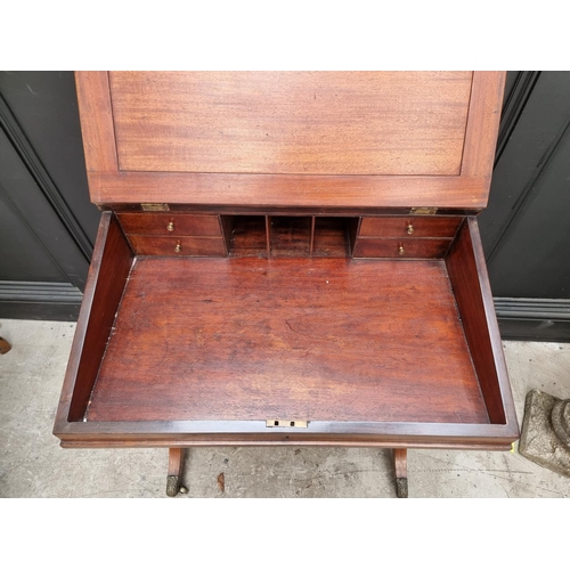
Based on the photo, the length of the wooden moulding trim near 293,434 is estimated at 64.0 centimeters.
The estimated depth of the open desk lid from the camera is 89.1 centimeters.
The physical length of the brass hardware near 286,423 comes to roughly 6.0 centimeters.
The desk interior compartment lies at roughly 92.1 centimeters from the camera.
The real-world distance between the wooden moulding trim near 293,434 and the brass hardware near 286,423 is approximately 2.6 centimeters.
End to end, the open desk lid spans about 65.3 centimeters.
